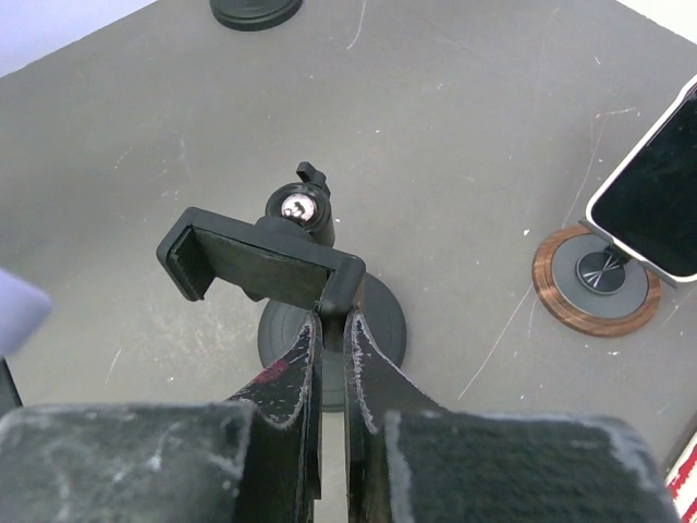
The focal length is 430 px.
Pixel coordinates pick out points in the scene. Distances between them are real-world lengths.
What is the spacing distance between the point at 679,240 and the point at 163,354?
0.360 metres

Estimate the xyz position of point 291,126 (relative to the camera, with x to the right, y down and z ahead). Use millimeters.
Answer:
(-57, -138, 425)

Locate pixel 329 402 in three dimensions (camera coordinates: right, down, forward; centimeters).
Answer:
(-0.4, 2.7, 8.5)

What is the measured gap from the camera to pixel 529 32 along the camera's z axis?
464 mm

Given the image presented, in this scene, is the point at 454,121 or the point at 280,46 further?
the point at 280,46

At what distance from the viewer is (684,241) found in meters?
0.247

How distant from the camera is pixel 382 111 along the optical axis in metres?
0.426

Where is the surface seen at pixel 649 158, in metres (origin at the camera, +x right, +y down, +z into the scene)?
(0.177, -0.063, 0.248)

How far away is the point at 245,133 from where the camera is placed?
1.394 feet

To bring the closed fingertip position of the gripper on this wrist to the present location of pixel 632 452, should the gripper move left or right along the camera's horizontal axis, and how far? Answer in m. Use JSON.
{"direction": "right", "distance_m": 0.026}

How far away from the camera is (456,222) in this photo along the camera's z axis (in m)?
0.366

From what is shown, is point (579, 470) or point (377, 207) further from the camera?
point (377, 207)

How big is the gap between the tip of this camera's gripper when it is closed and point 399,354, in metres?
0.173

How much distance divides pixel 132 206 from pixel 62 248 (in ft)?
0.231

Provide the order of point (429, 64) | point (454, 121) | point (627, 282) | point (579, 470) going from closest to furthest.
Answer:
1. point (579, 470)
2. point (627, 282)
3. point (454, 121)
4. point (429, 64)

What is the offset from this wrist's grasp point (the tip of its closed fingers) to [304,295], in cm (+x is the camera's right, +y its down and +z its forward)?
(-1.3, -0.9, 1.3)

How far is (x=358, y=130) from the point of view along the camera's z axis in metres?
0.418

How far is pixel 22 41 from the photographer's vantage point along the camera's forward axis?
0.510m

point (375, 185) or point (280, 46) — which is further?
point (280, 46)

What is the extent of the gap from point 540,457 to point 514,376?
30.3 centimetres

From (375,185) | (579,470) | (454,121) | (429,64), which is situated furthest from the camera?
(429,64)

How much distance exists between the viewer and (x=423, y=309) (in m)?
0.335

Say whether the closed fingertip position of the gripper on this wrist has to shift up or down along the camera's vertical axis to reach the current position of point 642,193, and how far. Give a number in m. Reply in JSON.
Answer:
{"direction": "up", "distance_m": 0.063}

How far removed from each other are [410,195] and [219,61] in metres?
0.275

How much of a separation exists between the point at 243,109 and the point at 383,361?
0.404 metres

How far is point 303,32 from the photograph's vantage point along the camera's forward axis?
1.597 feet

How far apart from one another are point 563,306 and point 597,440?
0.321m
